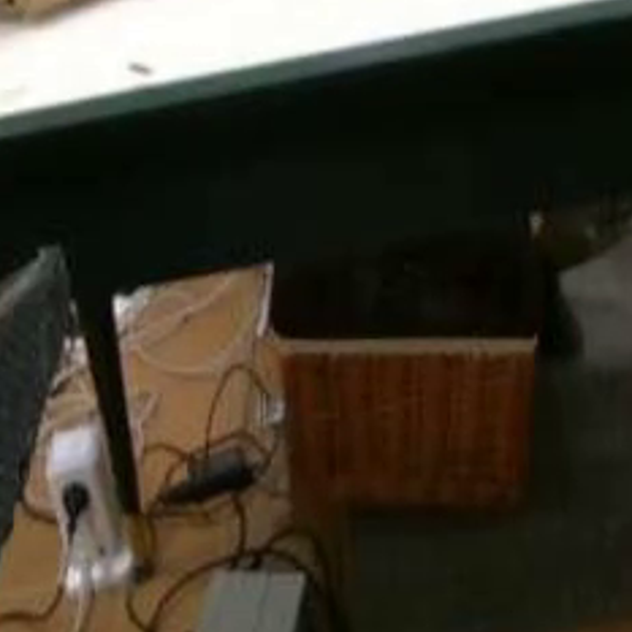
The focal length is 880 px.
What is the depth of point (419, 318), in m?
1.031
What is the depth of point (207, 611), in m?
1.138
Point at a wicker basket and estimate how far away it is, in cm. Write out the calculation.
Location: (405, 410)
Edges: (284, 384), (533, 369)
Apparent span = sqrt((533 - 284)^2 + (384 - 369)^2) = 249 px
Physical span: about 29.3 cm
Depth = focal length * physical span / apparent span = 880 * 29.3 / 249 = 103.6 cm
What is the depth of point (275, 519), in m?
1.321
